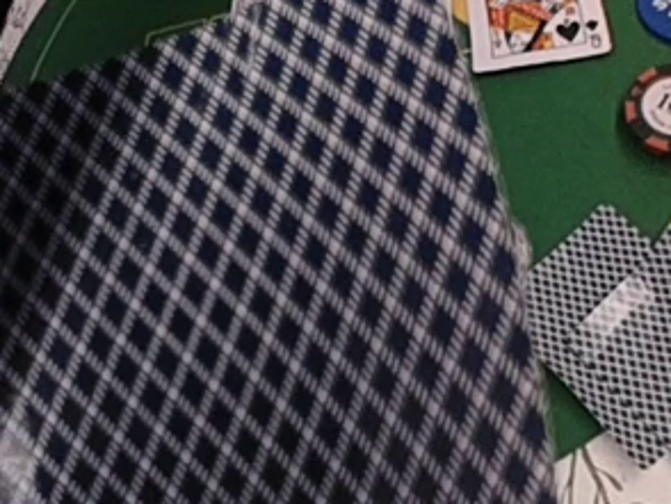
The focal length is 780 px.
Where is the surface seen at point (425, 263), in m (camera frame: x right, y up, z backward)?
(0.008, -0.001, -0.065)

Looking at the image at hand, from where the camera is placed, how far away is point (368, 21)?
0.07 m

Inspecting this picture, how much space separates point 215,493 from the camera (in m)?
0.07

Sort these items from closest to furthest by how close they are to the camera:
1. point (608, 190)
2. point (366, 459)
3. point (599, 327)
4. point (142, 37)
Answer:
point (366, 459) → point (599, 327) → point (608, 190) → point (142, 37)

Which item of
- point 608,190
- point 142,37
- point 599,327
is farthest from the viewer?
point 142,37

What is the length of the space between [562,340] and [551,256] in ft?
0.11

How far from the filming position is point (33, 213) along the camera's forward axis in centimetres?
6.6

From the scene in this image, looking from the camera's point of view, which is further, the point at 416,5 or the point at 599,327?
the point at 599,327

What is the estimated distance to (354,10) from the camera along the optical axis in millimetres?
66

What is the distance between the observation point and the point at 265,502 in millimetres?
64

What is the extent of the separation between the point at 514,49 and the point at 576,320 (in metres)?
0.13

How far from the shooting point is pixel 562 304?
27.6cm

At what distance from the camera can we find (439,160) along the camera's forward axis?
6.5 cm

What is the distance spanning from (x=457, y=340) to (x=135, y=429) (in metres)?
0.03

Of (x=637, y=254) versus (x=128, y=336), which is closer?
(x=128, y=336)

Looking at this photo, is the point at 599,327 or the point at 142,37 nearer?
the point at 599,327

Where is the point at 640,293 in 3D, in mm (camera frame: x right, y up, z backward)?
(110, -13, -266)

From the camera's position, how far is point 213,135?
66 mm

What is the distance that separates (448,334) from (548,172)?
0.832ft

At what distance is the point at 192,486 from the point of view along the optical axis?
6.5 centimetres

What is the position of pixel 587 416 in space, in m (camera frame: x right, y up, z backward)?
(0.089, -0.056, -0.260)
